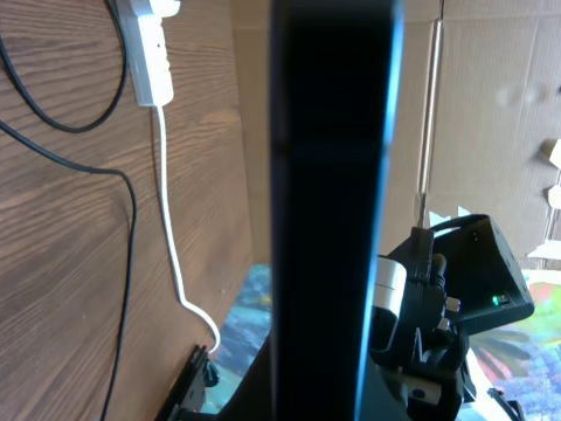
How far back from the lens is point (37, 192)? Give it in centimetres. Somewhere near 33.5 centimetres.
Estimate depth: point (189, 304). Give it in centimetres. Depth: 62.8 centimetres.
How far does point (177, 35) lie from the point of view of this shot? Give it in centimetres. About 58.5 centimetres from the camera.
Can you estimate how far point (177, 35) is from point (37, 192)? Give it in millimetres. Around 359 millimetres, point to point.
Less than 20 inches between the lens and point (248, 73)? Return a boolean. false
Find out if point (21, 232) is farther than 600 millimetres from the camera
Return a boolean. false
